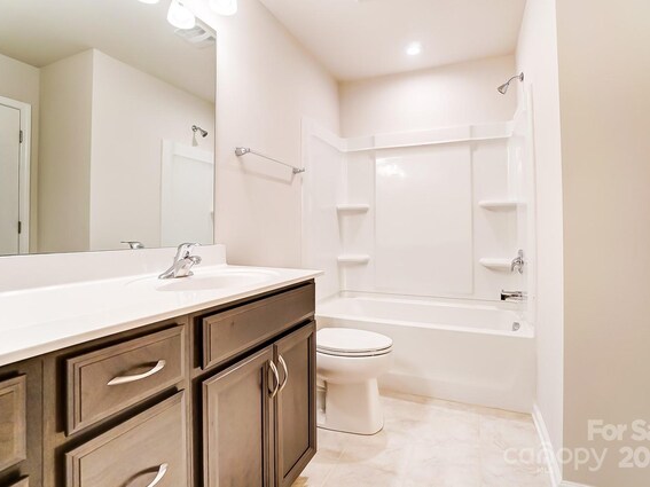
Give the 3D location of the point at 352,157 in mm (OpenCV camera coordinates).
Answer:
(276, -839, 3127)

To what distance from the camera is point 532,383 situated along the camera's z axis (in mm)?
1840

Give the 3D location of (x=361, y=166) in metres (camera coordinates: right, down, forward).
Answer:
(0.36, -0.74, 3.10)

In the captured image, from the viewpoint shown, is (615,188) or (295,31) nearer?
(615,188)

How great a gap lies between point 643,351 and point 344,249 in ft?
7.46

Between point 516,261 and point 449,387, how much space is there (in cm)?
100

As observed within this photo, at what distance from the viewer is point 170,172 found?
1422 millimetres

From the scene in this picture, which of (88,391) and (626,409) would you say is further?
(626,409)

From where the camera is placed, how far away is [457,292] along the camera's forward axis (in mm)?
2697

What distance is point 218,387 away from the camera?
2.81 feet

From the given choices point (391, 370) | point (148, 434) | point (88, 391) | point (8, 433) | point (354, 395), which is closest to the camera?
point (8, 433)

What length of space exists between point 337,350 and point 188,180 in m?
1.10

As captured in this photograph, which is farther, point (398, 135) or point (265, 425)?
point (398, 135)

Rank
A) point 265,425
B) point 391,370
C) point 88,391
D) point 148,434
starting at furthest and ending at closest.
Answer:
point 391,370
point 265,425
point 148,434
point 88,391

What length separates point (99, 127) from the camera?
3.77ft

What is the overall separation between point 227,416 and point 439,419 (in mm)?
1420

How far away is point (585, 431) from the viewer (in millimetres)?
1195

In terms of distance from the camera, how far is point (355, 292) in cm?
308

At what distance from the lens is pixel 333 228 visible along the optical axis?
2.94 metres

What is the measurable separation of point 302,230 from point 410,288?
1.17 metres

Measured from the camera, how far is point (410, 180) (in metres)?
2.88

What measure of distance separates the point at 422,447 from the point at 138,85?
207cm

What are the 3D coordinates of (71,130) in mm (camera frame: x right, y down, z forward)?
(-815, -367, 1078)
